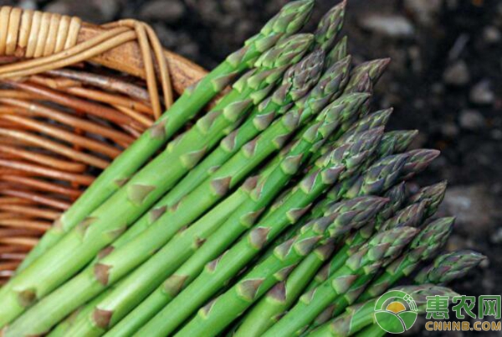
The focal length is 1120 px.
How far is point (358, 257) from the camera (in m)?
0.542
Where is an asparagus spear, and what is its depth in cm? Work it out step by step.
Pixel: (244, 132)
Edges: (114, 246), (348, 59)
Size in the image = √((348 - 114)² + (246 - 59)²) = 300 px
Real size ≈ 15.5 cm
Depth = focal length · real size / size in the image = 1120 · 15.5 / 300 = 57.9 cm
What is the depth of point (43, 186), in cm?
68.2
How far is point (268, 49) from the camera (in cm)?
59.0
